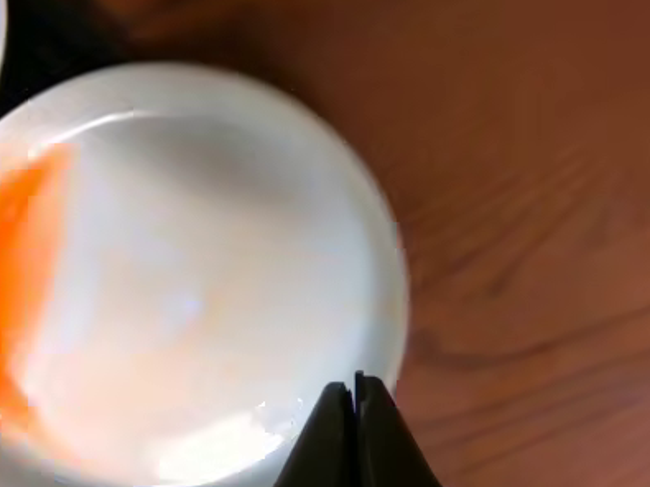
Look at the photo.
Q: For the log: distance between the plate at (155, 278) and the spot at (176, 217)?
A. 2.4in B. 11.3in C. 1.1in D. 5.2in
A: C.
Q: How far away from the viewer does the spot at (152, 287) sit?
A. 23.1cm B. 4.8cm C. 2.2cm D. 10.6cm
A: A.
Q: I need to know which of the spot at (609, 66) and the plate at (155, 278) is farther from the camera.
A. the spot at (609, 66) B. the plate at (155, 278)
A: A.
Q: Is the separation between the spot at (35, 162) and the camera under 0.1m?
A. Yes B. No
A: B.
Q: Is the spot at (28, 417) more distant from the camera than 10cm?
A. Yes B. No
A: A.
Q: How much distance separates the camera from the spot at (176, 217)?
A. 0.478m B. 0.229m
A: B.
